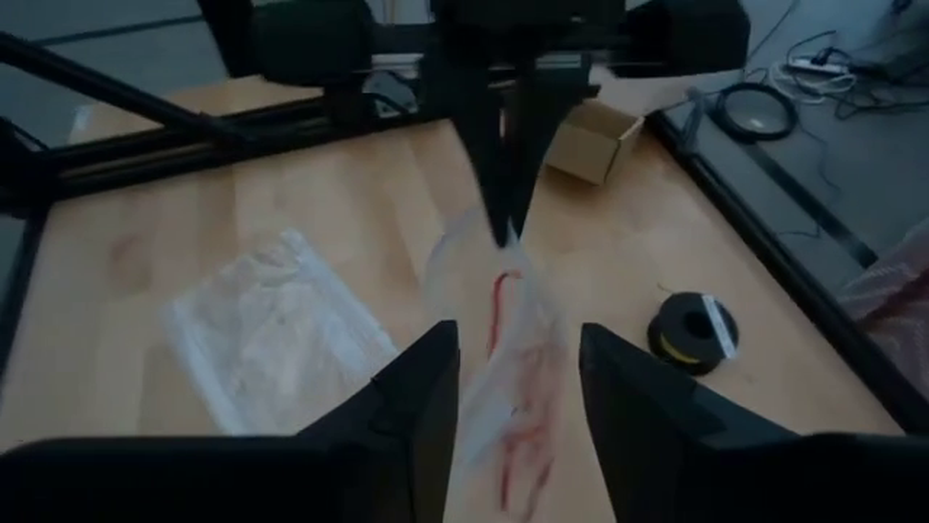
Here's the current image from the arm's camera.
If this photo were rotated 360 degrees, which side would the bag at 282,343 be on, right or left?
left

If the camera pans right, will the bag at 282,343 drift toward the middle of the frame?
no

